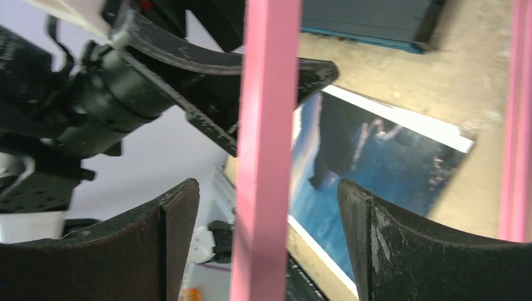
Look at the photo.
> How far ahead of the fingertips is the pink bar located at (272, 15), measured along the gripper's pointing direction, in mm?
46 mm along the approach axis.
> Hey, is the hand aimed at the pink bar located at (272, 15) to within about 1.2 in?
no
